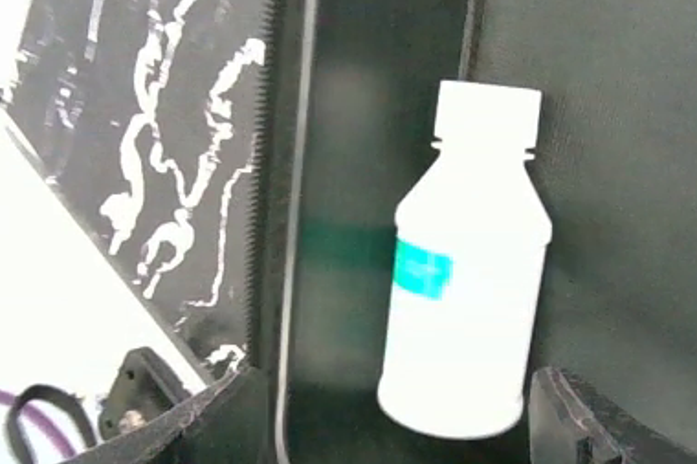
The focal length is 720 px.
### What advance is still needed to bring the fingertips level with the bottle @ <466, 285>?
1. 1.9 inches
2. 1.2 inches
1

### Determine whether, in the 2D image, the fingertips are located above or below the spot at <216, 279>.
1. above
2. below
2

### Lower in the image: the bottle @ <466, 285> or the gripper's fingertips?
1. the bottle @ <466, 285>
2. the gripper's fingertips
2

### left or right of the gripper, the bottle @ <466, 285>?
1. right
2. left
1

